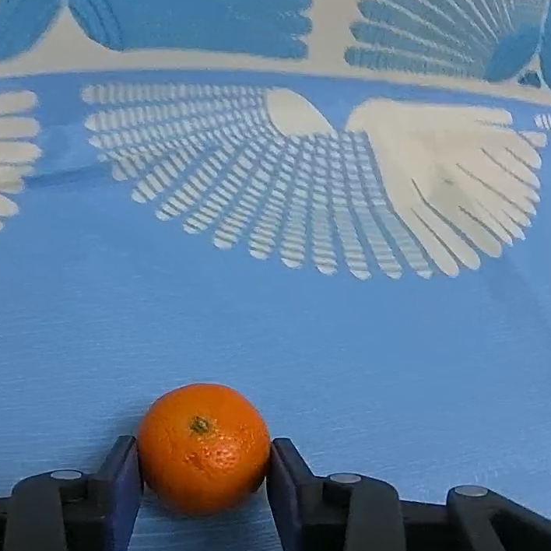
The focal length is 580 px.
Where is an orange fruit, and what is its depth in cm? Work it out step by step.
Position in the image: (201, 435)
Edge pixels: (183, 386), (224, 509)
Span in pixels = sqrt((224 - 183)^2 + (509 - 386)^2) = 130 px
Actual span ≈ 3.4 cm
Depth = focal length * actual span / span in pixels = 580 * 3.4 / 130 = 15.2 cm
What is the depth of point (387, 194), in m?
0.283
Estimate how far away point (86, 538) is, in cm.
10.1
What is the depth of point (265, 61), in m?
0.310
